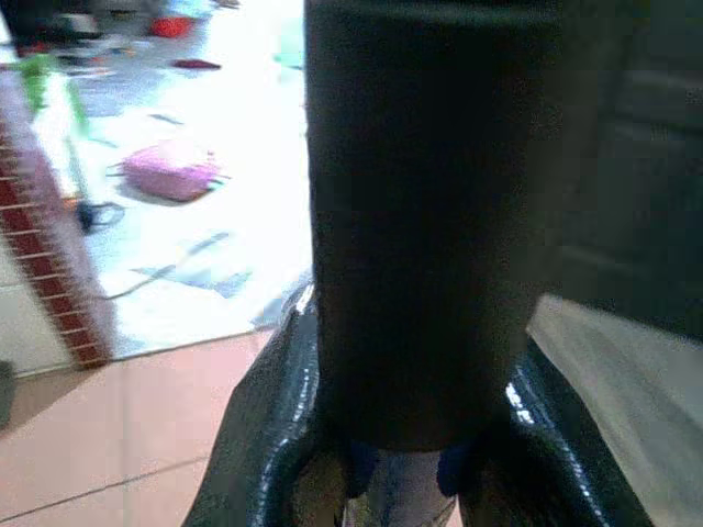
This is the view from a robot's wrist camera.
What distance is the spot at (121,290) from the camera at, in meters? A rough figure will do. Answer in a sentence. The distance between the lens and the spot at (121,290) is 1.15m.
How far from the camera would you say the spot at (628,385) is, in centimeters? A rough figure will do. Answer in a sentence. The z-distance from the camera to the spot at (628,385) is 100cm.
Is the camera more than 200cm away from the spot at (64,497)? No
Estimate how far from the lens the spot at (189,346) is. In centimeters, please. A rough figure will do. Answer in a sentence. The spot at (189,346) lies at roughly 103cm from the camera.
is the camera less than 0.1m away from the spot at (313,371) Yes
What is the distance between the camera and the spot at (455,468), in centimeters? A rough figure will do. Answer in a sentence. The distance between the lens and the spot at (455,468) is 7cm.
